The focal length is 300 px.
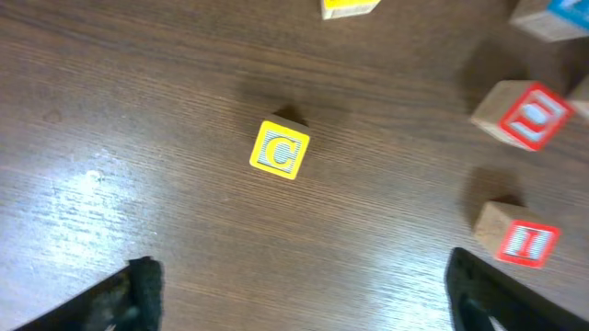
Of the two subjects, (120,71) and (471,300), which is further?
(120,71)

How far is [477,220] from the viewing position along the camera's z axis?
21.8 centimetres

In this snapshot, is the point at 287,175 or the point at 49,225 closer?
the point at 287,175

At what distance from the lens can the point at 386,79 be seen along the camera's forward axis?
7.62 inches

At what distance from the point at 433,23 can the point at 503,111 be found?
67 millimetres

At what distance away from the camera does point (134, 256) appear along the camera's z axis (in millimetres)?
245

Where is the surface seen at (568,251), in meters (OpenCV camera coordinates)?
(0.204, 0.064, 0.221)

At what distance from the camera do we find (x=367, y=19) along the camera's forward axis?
184 millimetres

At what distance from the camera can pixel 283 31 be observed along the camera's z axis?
0.619ft

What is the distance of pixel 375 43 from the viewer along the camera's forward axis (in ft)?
0.61

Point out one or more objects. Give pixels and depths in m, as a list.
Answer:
- red cube (528,116): 0.166 m

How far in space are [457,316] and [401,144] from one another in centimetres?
13.4

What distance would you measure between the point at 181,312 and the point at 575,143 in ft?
1.07

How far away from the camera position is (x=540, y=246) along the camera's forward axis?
18.8 cm

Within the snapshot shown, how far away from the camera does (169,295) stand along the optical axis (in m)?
0.26

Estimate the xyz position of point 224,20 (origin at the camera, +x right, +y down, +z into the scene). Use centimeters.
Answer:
(-4.5, -9.2, 18.9)

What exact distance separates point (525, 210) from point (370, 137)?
0.395 feet

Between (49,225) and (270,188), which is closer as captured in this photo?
(270,188)
